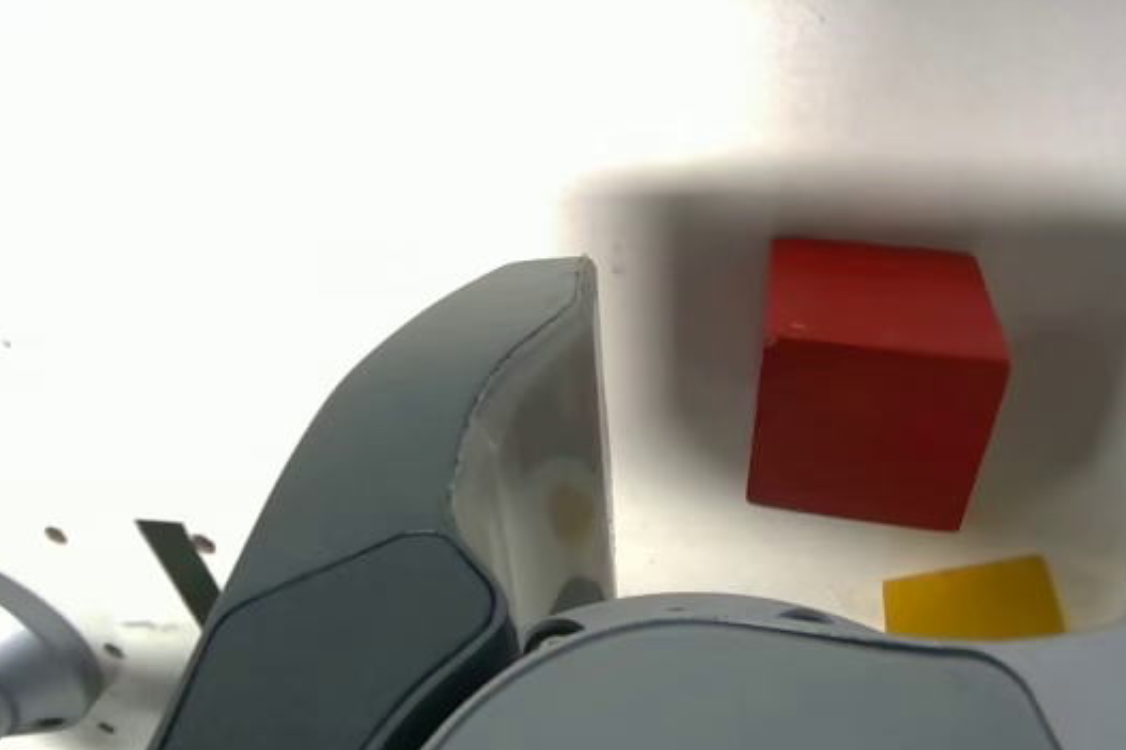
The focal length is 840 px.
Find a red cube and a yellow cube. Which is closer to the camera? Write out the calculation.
Red cube: at (877, 383), depth ≈ 14.5 cm
Yellow cube: at (977, 595), depth ≈ 20.5 cm
Depths: 14.5 < 20.5
Closer: red cube
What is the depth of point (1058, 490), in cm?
19.3
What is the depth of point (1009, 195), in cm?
15.9
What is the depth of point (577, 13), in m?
0.159
